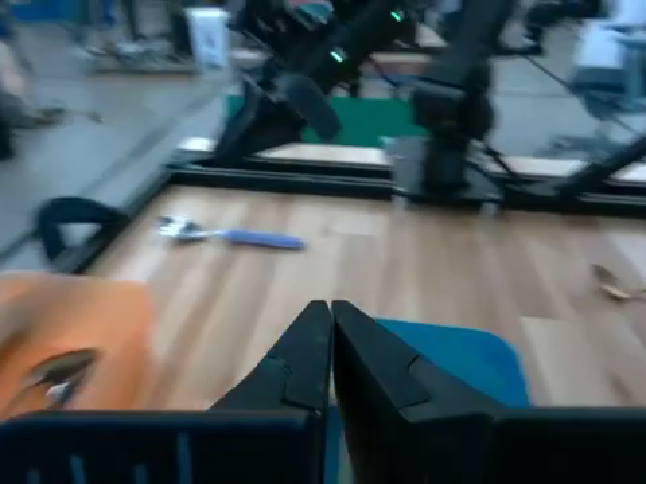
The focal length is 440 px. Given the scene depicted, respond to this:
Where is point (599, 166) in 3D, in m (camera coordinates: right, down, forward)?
(0.318, -0.088, 0.523)

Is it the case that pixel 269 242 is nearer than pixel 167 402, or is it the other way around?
pixel 167 402

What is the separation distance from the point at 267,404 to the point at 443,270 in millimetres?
411

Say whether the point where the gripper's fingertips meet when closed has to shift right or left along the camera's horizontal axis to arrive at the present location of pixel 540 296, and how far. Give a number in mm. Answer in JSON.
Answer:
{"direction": "right", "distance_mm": 199}

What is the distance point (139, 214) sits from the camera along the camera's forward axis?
1.686ft

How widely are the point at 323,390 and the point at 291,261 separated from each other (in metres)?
0.391

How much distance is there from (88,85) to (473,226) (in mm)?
5139

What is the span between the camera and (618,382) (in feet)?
1.100

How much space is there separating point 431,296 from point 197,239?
256 millimetres

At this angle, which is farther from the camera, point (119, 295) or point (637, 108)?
point (637, 108)

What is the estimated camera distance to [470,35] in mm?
483

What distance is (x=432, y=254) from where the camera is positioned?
47.3 cm

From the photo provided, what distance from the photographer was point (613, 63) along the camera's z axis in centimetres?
268.4

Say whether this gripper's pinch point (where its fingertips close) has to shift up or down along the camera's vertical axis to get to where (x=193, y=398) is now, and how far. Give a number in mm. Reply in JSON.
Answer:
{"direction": "down", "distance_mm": 93}

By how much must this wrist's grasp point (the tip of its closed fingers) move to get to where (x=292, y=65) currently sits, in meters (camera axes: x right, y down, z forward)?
(-0.027, -0.161, 0.238)

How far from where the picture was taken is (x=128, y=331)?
11.00 inches

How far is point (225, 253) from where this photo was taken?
46.2 cm

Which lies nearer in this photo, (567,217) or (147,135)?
(567,217)

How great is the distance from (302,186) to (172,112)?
145.33 inches

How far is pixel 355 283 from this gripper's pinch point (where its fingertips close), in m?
0.319

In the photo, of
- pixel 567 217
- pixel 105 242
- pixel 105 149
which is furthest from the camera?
pixel 105 149

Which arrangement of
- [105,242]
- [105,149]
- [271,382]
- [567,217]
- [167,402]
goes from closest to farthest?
[271,382], [167,402], [105,242], [567,217], [105,149]

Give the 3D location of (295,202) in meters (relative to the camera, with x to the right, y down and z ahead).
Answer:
(-0.037, -0.051, 0.563)

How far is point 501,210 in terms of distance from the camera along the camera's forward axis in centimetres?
56.0

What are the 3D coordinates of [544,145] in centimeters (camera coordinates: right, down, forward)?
(137.6, -60.1, 281.4)

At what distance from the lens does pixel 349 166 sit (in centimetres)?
62.5

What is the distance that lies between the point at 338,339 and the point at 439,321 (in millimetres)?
317
